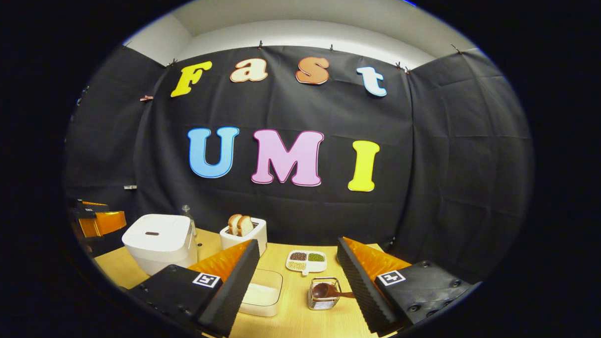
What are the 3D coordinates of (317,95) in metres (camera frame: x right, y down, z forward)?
(0.100, -0.471, 0.814)

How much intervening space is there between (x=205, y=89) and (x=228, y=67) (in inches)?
8.76

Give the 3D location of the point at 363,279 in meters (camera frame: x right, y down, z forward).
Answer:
(0.038, 0.074, 0.067)

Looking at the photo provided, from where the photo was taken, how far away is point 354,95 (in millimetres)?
829

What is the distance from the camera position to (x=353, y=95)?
82.9 centimetres

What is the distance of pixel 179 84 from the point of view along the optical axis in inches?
27.83

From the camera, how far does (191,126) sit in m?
0.756

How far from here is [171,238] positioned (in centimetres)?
32.0

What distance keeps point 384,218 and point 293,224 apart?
54.6 centimetres

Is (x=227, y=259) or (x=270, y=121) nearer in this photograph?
(x=227, y=259)

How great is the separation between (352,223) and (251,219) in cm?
54.0

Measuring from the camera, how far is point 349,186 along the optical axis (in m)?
0.814

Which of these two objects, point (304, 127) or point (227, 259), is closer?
point (227, 259)

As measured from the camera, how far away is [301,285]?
1.315 feet

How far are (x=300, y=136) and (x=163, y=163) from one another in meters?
0.884

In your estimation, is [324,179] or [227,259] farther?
[324,179]

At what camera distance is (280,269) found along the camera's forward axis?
0.493 metres

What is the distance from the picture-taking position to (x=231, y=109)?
781 millimetres

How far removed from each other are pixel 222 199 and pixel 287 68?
37.59 inches

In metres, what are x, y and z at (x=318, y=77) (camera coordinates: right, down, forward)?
(0.112, -0.620, 0.808)

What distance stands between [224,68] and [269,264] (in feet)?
4.125
